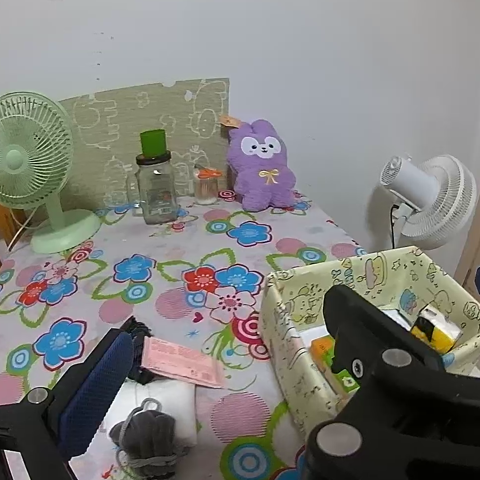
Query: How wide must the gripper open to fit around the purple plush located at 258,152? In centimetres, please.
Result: 12 cm
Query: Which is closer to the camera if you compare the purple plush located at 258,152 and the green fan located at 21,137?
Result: the green fan
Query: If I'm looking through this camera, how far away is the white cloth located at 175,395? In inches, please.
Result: 10 in
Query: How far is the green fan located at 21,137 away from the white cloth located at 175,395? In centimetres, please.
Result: 45 cm
